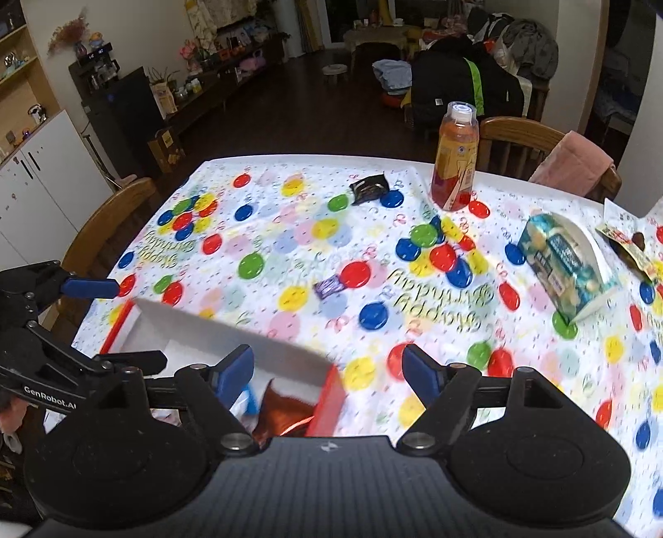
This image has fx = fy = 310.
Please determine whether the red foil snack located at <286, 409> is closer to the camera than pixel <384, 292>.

Yes.

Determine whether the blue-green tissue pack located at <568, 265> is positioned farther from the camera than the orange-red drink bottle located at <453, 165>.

No.

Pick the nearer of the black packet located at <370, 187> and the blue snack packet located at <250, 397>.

Closer: the blue snack packet

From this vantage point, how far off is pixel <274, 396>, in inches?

12.5 in or so.

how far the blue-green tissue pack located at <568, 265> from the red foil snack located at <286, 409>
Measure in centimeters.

About 39.6 cm, straight-line.

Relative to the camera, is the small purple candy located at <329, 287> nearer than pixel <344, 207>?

Yes.

